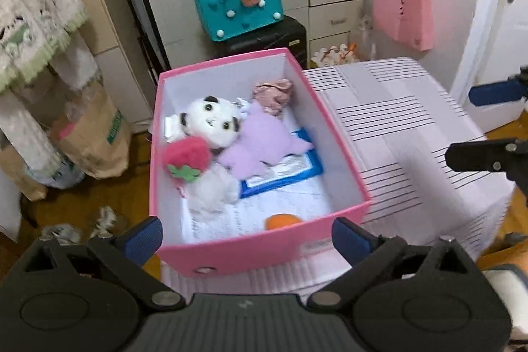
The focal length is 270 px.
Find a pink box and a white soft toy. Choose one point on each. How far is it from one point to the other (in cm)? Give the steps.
Pink box: at (228, 77), depth: about 42.4 cm
White soft toy: at (212, 118), depth: about 33.2 cm
Gap across the image: about 8.1 cm
Depth gap = 42.4 - 33.2 = 9.2 cm
Straight-line distance = sqrt(gap across the image^2 + depth gap^2) = sqrt(8.1^2 + 9.2^2) = 12.3 cm
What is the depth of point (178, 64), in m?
1.111
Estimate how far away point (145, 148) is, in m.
1.371
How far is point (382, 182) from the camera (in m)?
0.353
